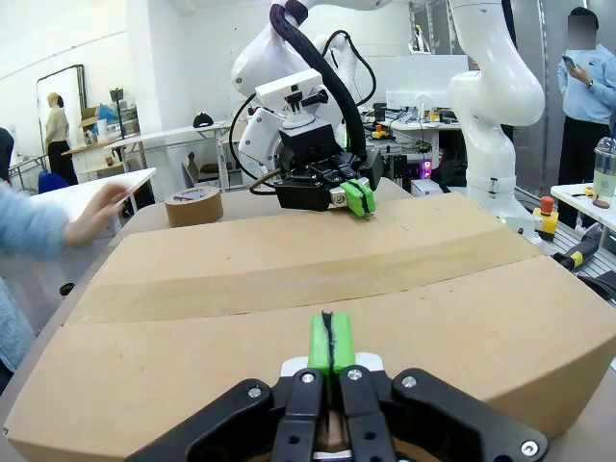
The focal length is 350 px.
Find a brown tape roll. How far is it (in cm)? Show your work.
Location: (193, 206)
Edge pixels: (166, 210), (222, 202)
Size in pixels = sqrt((222 - 166)^2 + (210 - 202)^2) = 57 px
Actual size: about 10.4 cm
Distance = focal length * actual size / size in pixels = 350 * 10.4 / 57 = 63.9 cm
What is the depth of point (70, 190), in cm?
118.8
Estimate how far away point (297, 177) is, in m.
0.351
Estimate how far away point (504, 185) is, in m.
0.630
